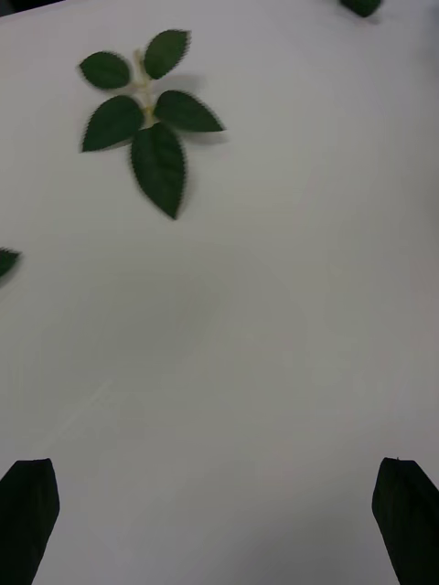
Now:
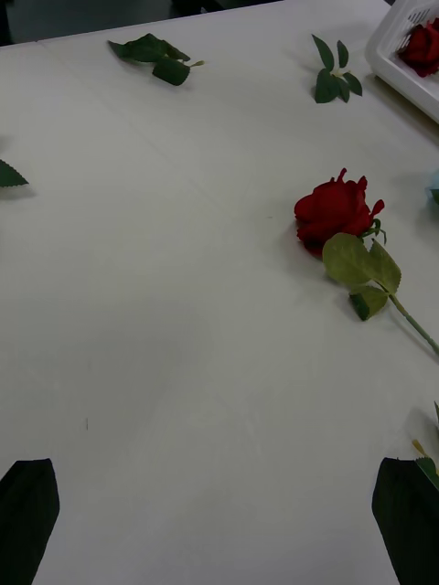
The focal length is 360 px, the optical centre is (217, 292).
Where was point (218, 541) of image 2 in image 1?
[370, 487]
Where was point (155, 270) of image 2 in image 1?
[333, 232]
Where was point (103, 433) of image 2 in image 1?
[284, 378]
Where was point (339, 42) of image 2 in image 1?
out of view
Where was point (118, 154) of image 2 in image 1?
[303, 101]
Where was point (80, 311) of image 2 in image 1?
[267, 264]
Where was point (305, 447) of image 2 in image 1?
out of view
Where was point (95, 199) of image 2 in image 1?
[281, 151]
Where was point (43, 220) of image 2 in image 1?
[236, 169]
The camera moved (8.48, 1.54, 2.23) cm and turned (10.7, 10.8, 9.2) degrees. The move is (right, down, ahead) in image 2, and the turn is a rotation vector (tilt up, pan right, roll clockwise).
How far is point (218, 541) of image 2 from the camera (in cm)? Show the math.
In image 1: (370, 487)
Lens distortion: small
Corrected for the turn = (370, 487) rotated by (-10.7, -10.8, -9.2) degrees = (343, 541)
Disparity in x = 343 - 218 = 125 px
Pixels from centre = 343 - 217 = 126 px
Depth = (focal length × move right - pixels from centre × move ahead) / disparity = (360 × 8.48 - 126 × 2.23) / 125 = (3052.8 - 280.98) / 125 = 2771.82 / 125 = 22.2 cm
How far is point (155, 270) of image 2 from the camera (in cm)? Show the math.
In image 1: (333, 232)
Lens distortion: small
Corrected for the turn = (333, 232) rotated by (-10.7, -10.8, -9.2) degrees = (255, 289)
Disparity in x = 255 - 155 = 100 px
Pixels from centre = 255 - 217 = 38 px
Depth = (focal length × move right - pixels from centre × move ahead) / disparity = (360 × 8.48 - 38 × 2.23) / 100 = (3052.8 - 84.74) / 100 = 2968.06 / 100 = 29.7 cm
